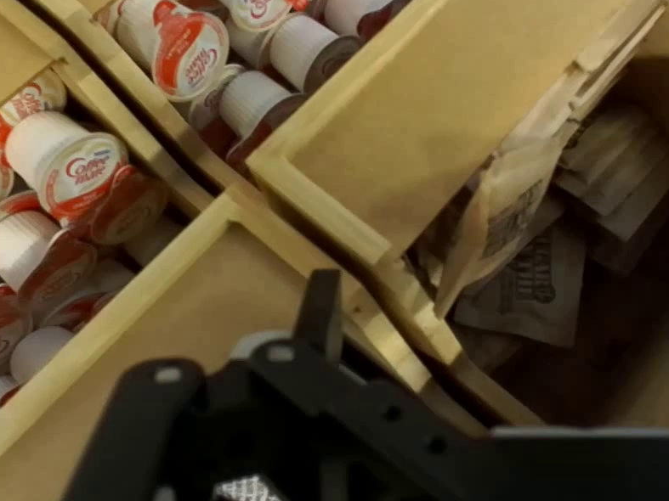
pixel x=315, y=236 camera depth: 18 cm
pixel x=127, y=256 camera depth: 32 cm
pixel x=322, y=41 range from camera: 25 cm
